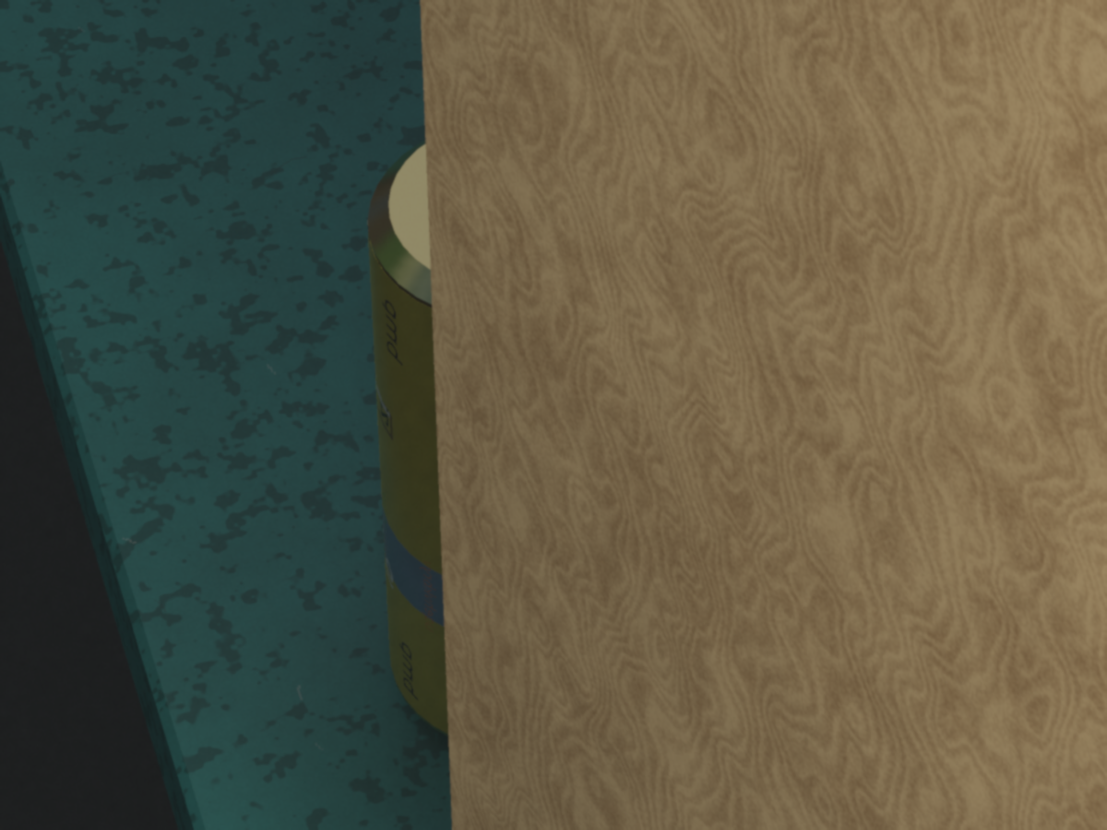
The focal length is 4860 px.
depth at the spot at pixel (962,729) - 0.59 m
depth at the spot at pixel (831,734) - 0.63 m
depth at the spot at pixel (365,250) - 1.08 m
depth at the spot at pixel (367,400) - 1.05 m
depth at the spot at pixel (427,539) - 0.94 m
